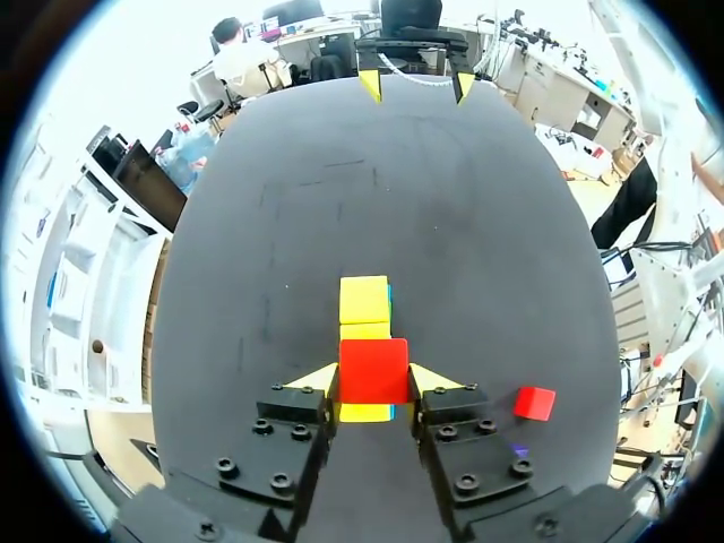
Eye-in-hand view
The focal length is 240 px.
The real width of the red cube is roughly three centimetres.
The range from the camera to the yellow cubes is fifteen centimetres.
